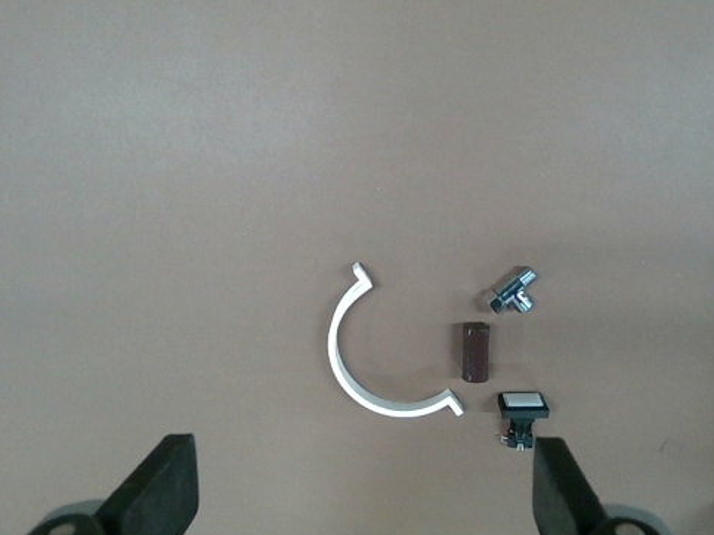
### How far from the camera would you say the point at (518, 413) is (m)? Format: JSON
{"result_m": 0.608}

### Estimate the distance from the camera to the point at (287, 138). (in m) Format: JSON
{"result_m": 0.604}

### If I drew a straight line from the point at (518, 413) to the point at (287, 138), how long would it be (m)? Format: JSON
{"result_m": 0.382}

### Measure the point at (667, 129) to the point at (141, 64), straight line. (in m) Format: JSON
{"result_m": 0.554}

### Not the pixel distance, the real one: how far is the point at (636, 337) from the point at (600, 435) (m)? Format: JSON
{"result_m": 0.120}

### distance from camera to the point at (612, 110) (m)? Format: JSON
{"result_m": 0.578}

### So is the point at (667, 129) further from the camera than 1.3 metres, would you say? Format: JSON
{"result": false}

